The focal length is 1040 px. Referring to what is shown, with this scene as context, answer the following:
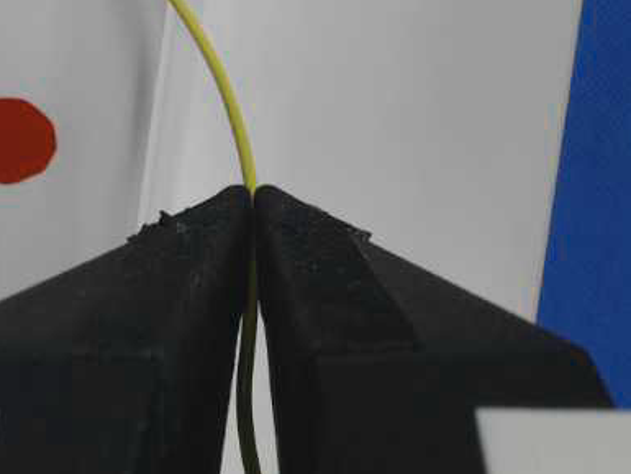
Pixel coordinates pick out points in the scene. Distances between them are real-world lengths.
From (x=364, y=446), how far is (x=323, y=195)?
153mm

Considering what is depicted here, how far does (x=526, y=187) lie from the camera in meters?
0.226

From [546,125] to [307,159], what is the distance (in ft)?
0.168

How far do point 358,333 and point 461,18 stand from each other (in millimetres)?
145

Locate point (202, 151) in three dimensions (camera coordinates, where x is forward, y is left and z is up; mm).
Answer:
(217, 24, 18)

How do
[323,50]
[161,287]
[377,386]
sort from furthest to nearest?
1. [323,50]
2. [161,287]
3. [377,386]

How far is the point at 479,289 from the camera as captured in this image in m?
0.229

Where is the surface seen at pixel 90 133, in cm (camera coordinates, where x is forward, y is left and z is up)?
(18.8, 4.1, 1.9)

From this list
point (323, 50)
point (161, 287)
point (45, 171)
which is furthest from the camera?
point (323, 50)

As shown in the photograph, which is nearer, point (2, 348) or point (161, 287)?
point (2, 348)

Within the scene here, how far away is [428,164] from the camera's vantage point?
22.3 centimetres

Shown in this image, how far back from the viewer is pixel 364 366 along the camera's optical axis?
3.03 inches

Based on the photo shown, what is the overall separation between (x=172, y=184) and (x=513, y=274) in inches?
2.99

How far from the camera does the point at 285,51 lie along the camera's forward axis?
21.5 centimetres

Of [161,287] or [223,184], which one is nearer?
[161,287]

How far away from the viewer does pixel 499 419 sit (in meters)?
0.072

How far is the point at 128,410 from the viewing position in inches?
2.74

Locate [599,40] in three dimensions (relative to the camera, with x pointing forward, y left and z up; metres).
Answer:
(0.221, -0.059, 0.041)

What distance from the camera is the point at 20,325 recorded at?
3.27 inches

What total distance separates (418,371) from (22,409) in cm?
2.8

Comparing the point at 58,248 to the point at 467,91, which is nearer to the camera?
the point at 58,248

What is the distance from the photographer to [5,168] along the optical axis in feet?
0.616

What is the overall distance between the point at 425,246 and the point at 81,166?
0.077 metres
